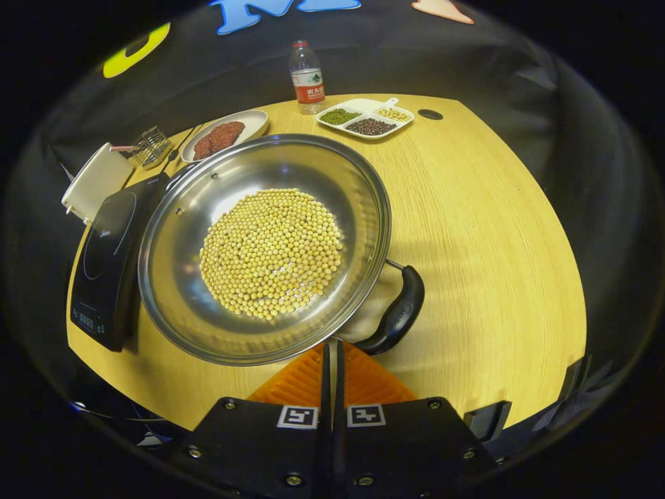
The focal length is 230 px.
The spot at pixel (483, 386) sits 14.2 centimetres from the camera.
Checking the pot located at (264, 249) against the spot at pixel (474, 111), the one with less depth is the pot located at (264, 249).
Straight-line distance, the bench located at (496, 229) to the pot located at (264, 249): 28.4 centimetres.
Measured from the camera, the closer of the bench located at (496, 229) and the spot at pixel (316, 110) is the bench located at (496, 229).
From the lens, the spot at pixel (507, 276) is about 19.6 centimetres away.
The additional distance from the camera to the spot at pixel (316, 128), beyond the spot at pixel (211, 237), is 13.7 centimetres.
